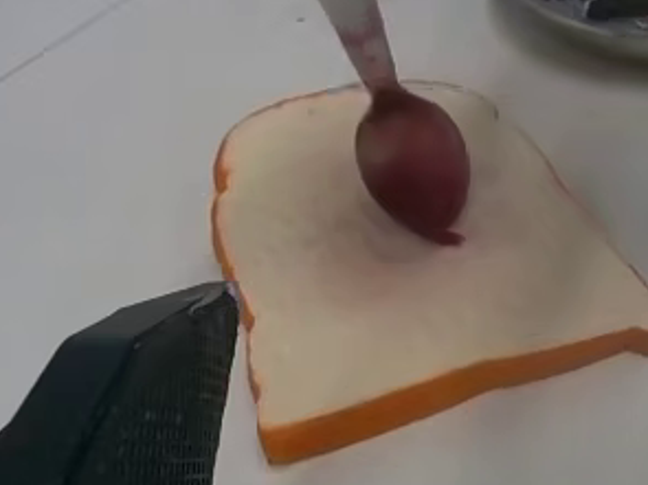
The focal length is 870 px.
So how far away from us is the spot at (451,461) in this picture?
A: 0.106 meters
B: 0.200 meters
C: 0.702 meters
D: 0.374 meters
B: 0.200 meters
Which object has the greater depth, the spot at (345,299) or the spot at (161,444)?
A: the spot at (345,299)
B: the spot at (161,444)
A: the spot at (345,299)
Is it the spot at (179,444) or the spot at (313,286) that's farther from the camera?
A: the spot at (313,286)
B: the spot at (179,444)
A: the spot at (313,286)
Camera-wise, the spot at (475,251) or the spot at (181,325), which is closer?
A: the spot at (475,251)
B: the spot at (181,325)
B: the spot at (181,325)
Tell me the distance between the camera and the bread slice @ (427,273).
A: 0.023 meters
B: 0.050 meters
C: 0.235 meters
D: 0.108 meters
C: 0.235 meters
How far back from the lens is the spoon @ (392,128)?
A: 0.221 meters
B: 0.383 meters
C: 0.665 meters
A: 0.221 meters
